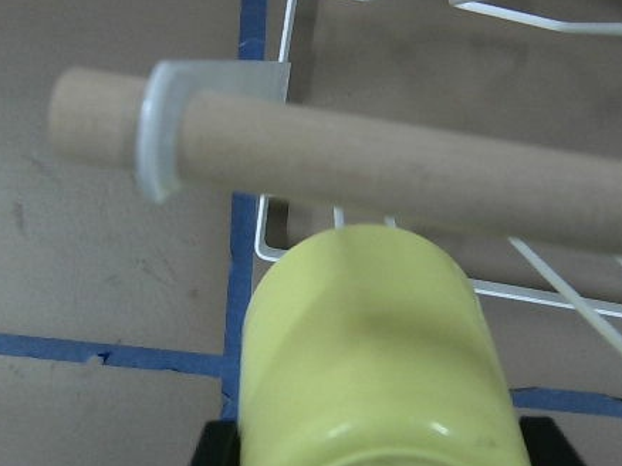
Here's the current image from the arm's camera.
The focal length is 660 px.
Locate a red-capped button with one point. no red-capped button visible
Is a dowel visible? Reply YES or NO. YES
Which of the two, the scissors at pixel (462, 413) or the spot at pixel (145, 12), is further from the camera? not visible
